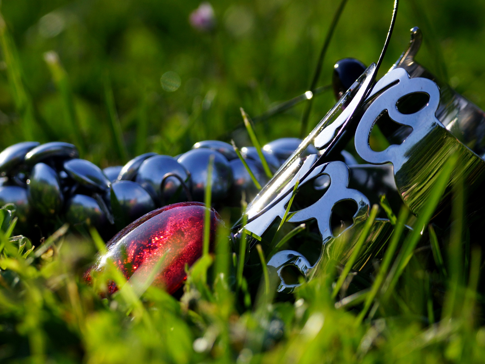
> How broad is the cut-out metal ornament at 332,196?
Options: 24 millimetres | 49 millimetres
24 millimetres
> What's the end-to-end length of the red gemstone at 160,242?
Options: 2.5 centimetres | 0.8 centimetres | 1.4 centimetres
2.5 centimetres
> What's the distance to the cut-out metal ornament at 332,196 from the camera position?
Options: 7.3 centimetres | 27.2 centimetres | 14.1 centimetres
14.1 centimetres
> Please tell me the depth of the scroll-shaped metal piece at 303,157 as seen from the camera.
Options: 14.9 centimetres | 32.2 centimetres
14.9 centimetres
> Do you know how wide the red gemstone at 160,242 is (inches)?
0.6 inches
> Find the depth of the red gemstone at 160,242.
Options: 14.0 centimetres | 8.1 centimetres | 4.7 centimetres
14.0 centimetres
